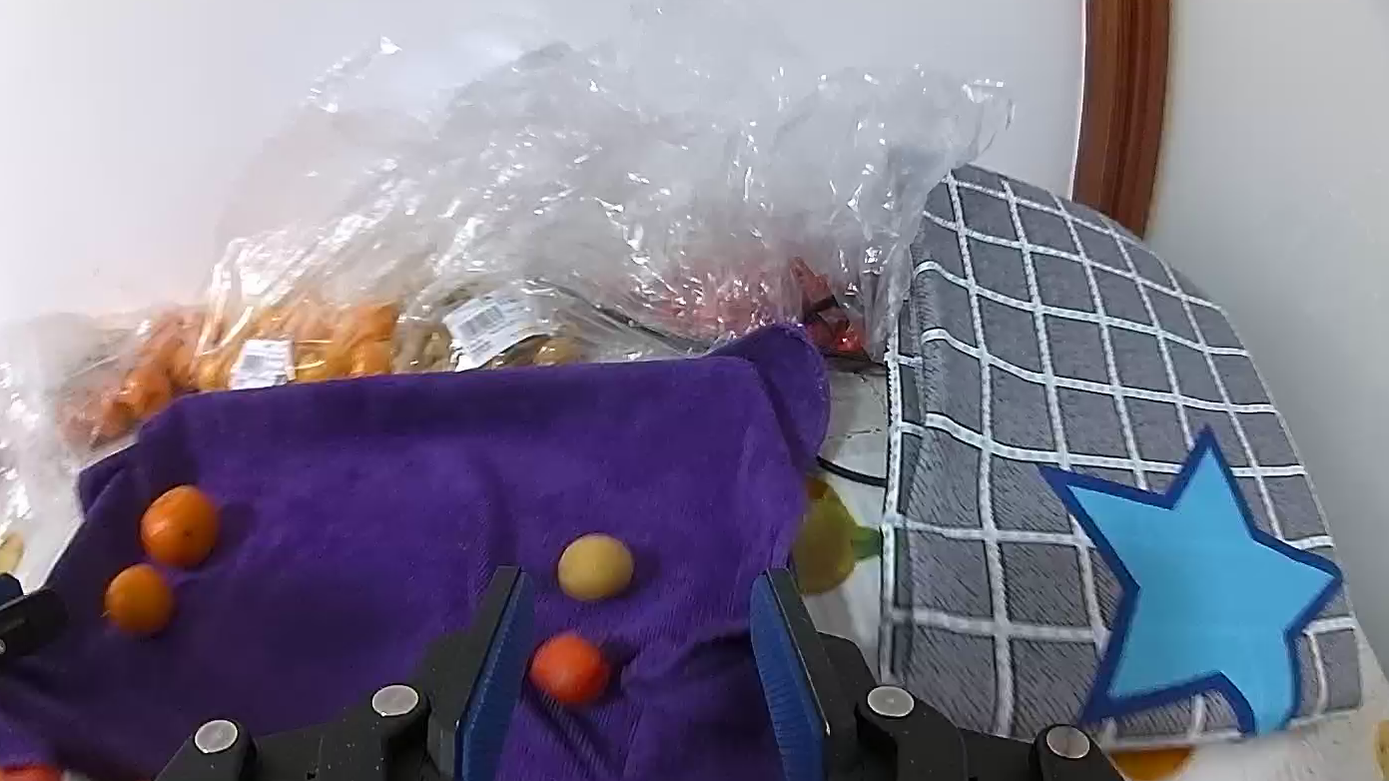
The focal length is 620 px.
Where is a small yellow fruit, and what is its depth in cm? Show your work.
Position in the image: (594, 567)
Endpoints: (556, 568), (634, 568)
Size in the image = 634 - 556 = 78 px
Actual size: about 2.7 cm
Distance from the camera = focal length * actual size / size in the image = 620 * 2.7 / 78 = 21.5 cm
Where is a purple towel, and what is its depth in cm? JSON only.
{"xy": [431, 487], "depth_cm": 26.4}
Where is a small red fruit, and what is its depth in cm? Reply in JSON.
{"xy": [569, 669], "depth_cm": 17.2}
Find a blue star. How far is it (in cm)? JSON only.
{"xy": [1130, 527], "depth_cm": 18.5}
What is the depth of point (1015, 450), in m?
0.22
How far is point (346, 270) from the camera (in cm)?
35.0
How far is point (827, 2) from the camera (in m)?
0.34
